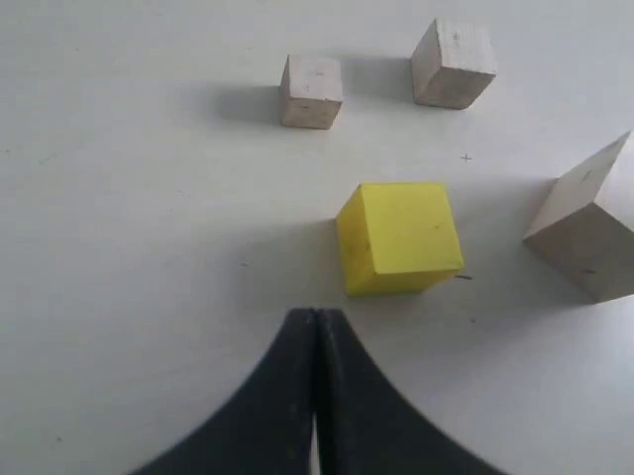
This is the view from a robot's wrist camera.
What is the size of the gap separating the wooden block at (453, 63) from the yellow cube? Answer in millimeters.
About 110 millimeters.

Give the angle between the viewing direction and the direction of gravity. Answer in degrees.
About 24°.

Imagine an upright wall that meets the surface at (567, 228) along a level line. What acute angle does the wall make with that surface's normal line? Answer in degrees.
About 85°.

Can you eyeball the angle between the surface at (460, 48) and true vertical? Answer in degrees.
About 87°.

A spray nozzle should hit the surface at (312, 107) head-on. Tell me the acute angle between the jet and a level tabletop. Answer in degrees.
About 0°.

